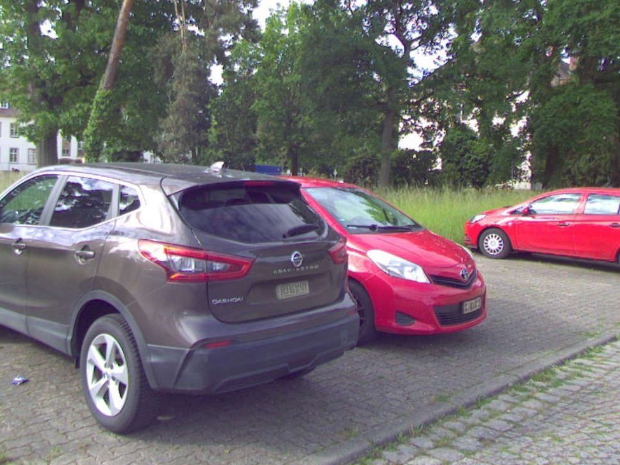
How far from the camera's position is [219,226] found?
3.74 metres

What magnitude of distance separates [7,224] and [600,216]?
1040 cm

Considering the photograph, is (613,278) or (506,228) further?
(506,228)

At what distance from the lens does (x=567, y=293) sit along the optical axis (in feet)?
30.9

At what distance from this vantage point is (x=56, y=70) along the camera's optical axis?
2682 centimetres

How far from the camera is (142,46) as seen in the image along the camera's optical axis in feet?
87.2

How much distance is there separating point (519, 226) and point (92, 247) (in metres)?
10.5

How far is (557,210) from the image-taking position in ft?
41.3

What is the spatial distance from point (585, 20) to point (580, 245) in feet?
96.7

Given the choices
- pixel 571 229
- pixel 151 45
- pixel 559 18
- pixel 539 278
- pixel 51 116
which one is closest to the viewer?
pixel 539 278

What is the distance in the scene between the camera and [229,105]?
56645 mm

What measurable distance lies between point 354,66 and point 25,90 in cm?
1858

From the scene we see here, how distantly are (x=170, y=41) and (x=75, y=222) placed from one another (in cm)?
2368

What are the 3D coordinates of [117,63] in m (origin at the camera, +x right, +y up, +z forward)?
(-8.76, 7.37, 27.42)

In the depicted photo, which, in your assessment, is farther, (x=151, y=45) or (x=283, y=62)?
(x=283, y=62)

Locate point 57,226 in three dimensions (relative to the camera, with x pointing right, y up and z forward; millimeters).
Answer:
(-1802, 34, 4328)

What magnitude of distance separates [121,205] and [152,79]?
26612 millimetres

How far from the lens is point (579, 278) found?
11016 millimetres

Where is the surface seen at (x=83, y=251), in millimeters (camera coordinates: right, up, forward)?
(-1463, -127, 3957)

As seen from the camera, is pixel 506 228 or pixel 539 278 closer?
pixel 539 278

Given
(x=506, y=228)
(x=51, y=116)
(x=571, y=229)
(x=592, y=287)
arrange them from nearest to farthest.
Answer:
(x=592, y=287) < (x=571, y=229) < (x=506, y=228) < (x=51, y=116)

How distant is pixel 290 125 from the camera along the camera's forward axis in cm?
5858

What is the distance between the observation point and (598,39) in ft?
120
